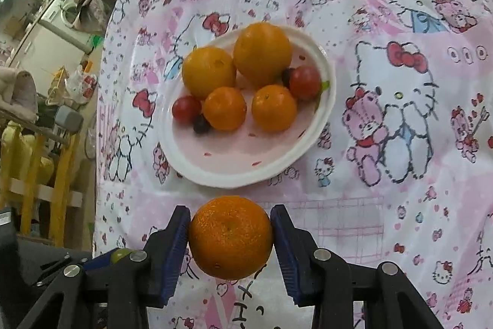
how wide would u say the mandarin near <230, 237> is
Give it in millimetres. 42
